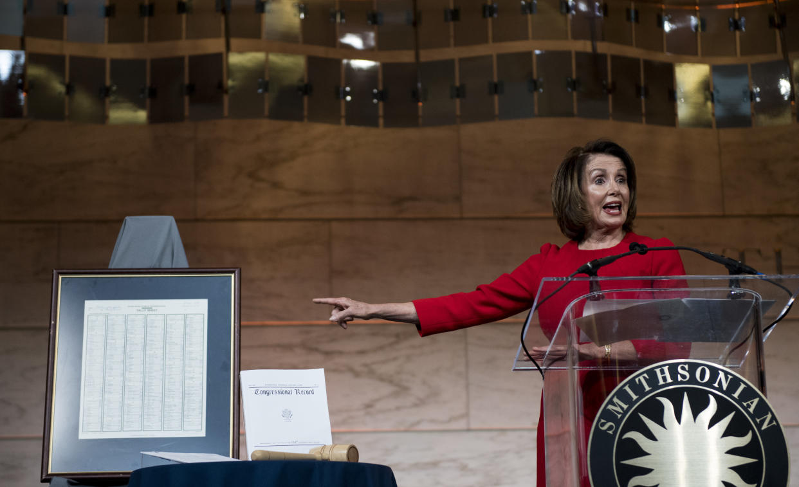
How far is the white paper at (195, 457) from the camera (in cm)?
407.4
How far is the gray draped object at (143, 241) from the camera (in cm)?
555.5
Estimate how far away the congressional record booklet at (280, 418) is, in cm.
432.8
